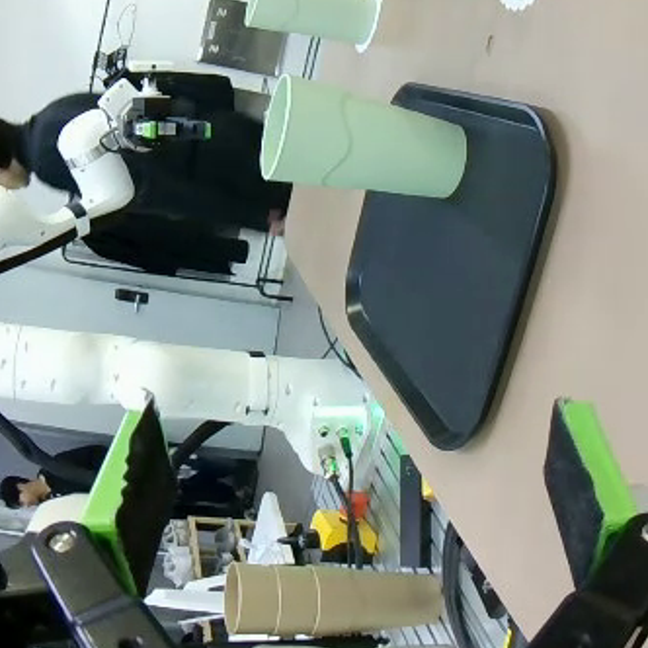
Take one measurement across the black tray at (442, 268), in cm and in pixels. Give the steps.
Physical size ≈ 26.5 cm
Edges: (404, 403), (486, 98)
Size in the image = √((486 − 404)² + (403 − 98)²) = 316 px
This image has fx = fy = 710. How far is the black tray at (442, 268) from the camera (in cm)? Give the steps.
Distance from the camera = focal length × physical size / size in the image = 710 × 26.5 / 316 = 59.5 cm
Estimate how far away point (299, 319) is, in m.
4.15
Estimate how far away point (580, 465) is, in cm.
10.6
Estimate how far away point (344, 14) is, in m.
0.88
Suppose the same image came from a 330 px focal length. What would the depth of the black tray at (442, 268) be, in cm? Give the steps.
Distance from the camera = focal length × physical size / size in the image = 330 × 26.5 / 316 = 27.7 cm
